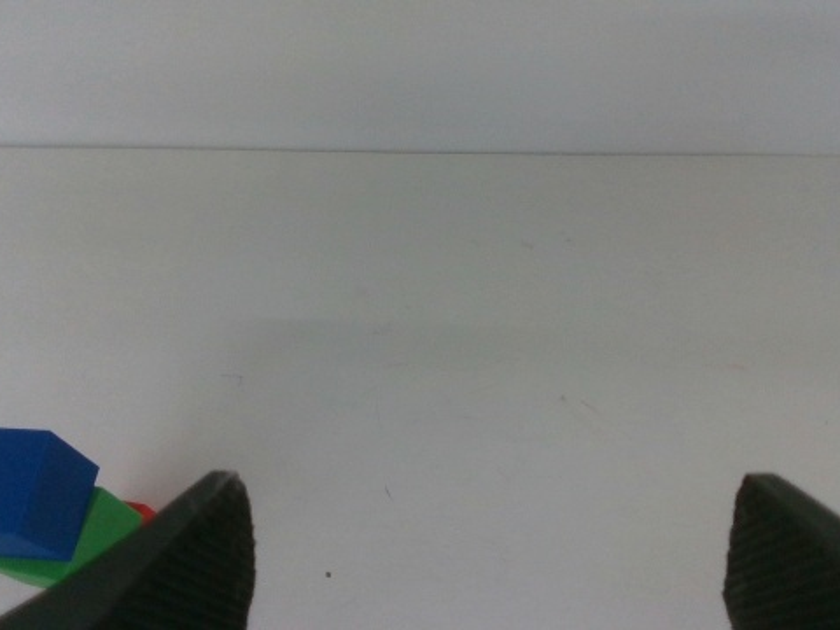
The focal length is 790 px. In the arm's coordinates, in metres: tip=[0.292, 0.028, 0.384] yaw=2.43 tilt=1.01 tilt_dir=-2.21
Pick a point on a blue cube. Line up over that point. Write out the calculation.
Blue cube: pixel (7, 497)
Where the gripper would land: below the picture
Error right in the picture ~ -0.240 m
Error up in the picture ~ 0.114 m
Picture right, in the arm's axes = (cos(yaw), sin(yaw)) = (cos(2.43), sin(2.43)) = (-0.757, 0.653)
Picture up, in the arm's axes = (-sin(yaw), cos(yaw)) = (-0.653, -0.757)
Move = error right * picture right + error up * picture up = -0.240 * (-0.757, 0.653) + 0.114 * (-0.653, -0.757) = (0.107, -0.243) m
New position = tip + move = (0.292, 0.028) + (0.107, -0.243) = (0.399, -0.215) m
Distance to move = sqrt(0.107**2 + (-0.243)**2) = 0.266 m
Lined up before moving (within 0.02 m)? 0.266 >= 0.02, so no
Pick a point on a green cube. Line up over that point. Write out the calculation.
Green cube: pixel (112, 518)
Where the gripper would land: below the picture
Error right in the picture ~ -0.218 m
Error up in the picture ~ 0.125 m
Picture right, in the arm's axes = (cos(yaw), sin(yaw)) = (cos(2.43), sin(2.43)) = (-0.757, 0.653)
Picture up, in the arm's axes = (-sin(yaw), cos(yaw)) = (-0.653, -0.757)
Move = error right * picture right + error up * picture up = -0.218 * (-0.757, 0.653) + 0.125 * (-0.653, -0.757) = (0.083, -0.237) m
New position = tip + move = (0.292, 0.028) + (0.083, -0.237) = (0.375, -0.209) m
Distance to move = sqrt(0.083**2 + (-0.237)**2) = 0.251 m
Lined up before moving (within 0.02 m)? 0.251 >= 0.02, so no
